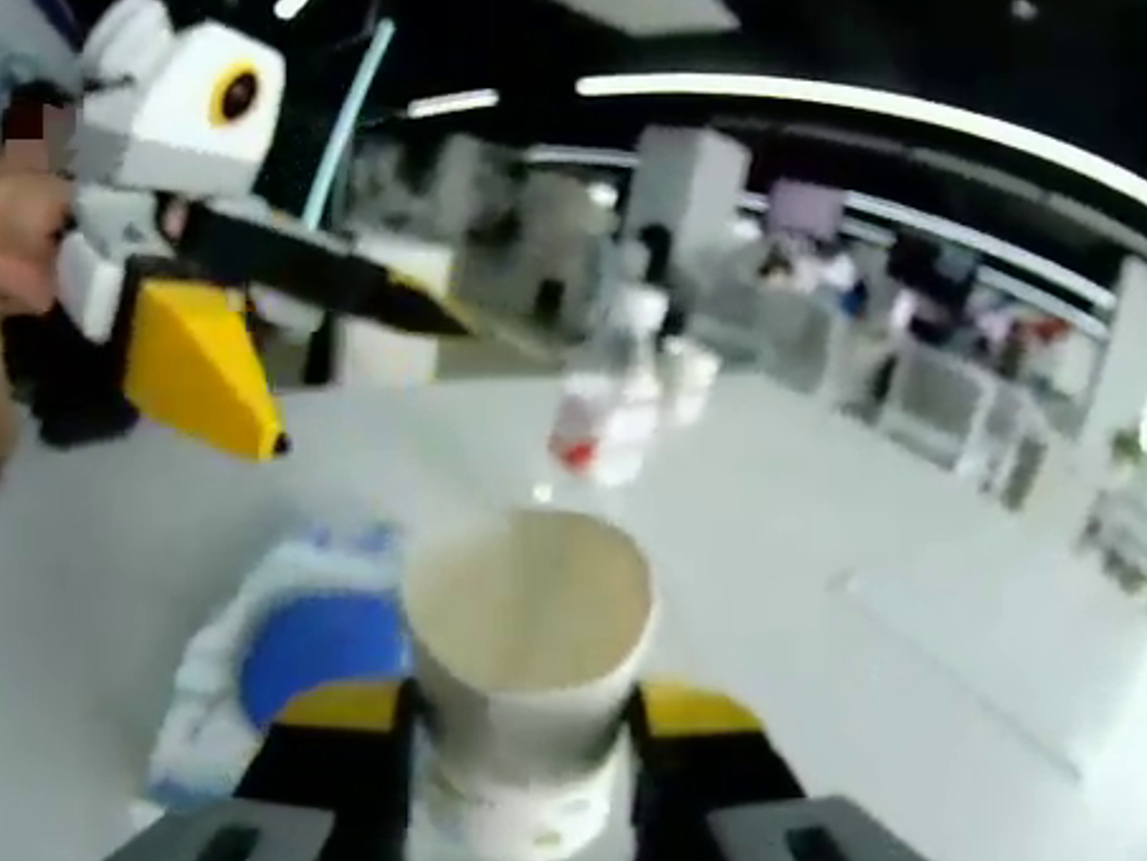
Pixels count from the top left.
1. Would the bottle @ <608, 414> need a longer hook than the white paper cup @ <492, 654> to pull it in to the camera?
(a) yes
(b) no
a
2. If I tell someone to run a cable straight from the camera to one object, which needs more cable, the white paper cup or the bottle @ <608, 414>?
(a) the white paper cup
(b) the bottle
b
